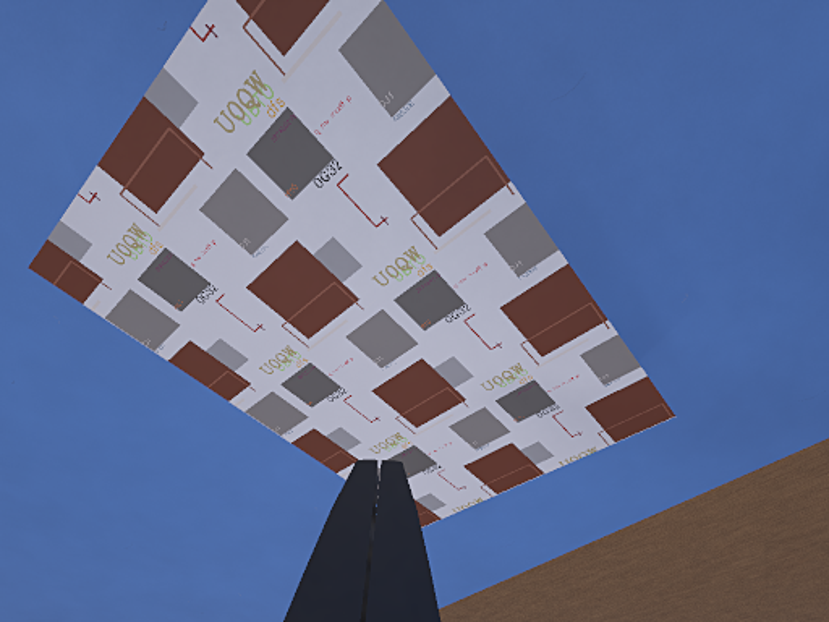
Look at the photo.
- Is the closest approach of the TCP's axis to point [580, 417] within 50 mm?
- No
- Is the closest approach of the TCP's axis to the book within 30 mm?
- No
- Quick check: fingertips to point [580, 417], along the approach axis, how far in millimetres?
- 48 mm
